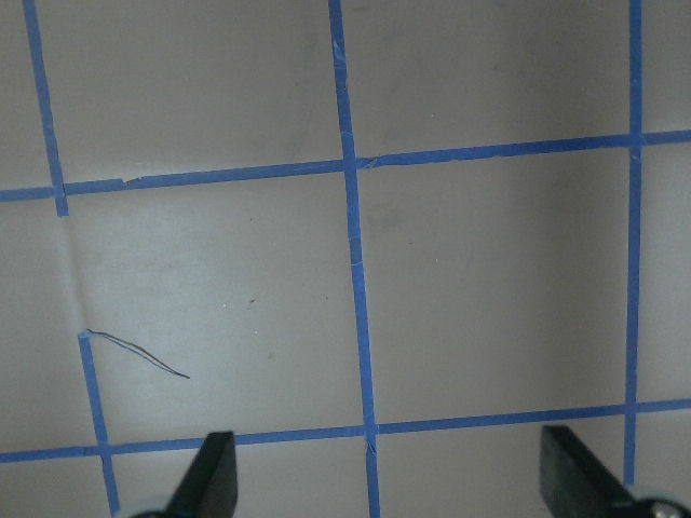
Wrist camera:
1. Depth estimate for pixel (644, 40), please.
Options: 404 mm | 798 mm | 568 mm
404 mm
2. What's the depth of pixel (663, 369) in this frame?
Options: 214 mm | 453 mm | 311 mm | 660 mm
453 mm
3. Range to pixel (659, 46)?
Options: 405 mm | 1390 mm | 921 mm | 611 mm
405 mm
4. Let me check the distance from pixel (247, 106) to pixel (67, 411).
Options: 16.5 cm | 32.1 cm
32.1 cm
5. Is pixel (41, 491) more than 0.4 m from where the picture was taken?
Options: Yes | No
Yes
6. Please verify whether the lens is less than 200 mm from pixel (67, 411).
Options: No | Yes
No
